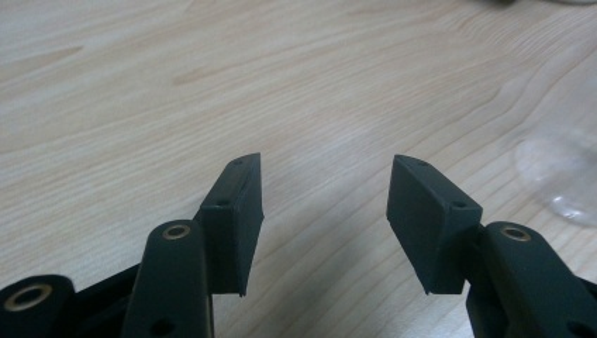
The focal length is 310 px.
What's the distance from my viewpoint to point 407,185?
0.092 m.

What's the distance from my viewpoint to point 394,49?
0.180 m.

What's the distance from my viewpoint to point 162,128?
0.146 m.

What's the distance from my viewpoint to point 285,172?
0.136 m.

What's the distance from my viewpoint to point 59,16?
0.186 m.

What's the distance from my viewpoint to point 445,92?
0.164 m.

